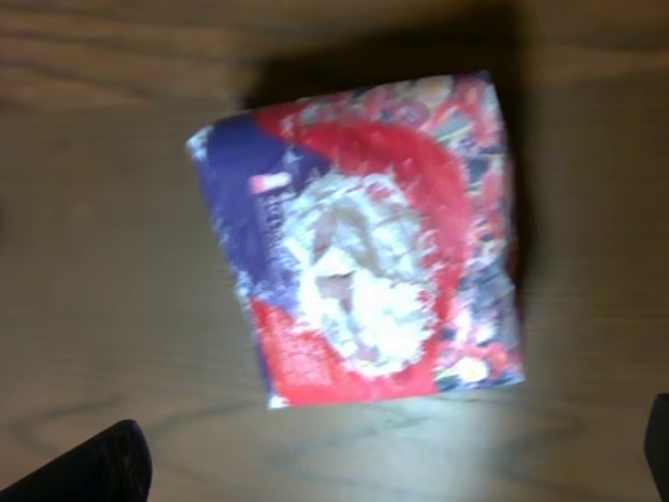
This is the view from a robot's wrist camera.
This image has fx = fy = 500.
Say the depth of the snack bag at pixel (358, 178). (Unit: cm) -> 17.6 cm
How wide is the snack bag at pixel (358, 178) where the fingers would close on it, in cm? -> 11.0 cm
